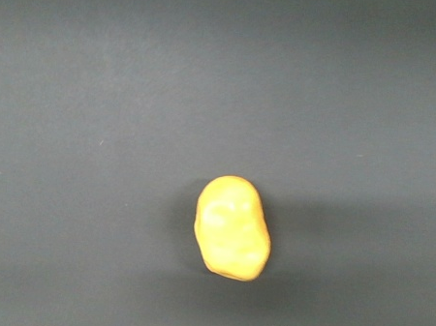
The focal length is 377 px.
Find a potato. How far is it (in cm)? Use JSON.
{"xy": [233, 227], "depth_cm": 32.0}
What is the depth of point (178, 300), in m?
0.378
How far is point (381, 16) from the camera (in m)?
0.317
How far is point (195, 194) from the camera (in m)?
0.357
